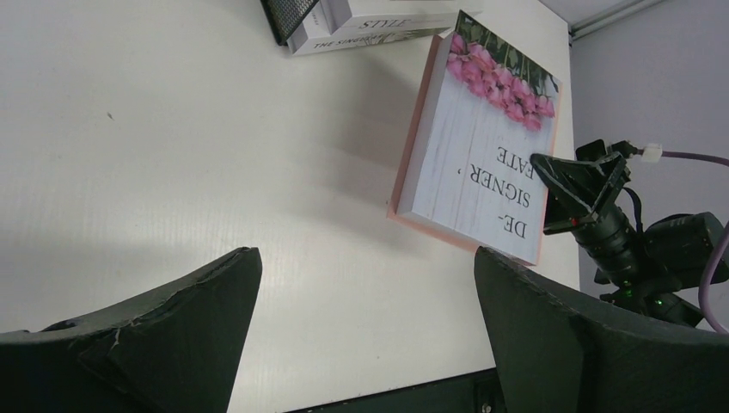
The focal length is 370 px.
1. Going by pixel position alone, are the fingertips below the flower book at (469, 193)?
yes
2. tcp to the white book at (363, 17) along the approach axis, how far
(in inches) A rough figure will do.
12 inches
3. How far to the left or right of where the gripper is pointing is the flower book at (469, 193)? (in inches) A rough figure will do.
right 4 inches
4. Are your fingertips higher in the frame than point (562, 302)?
yes
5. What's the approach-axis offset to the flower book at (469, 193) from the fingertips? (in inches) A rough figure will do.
6 inches
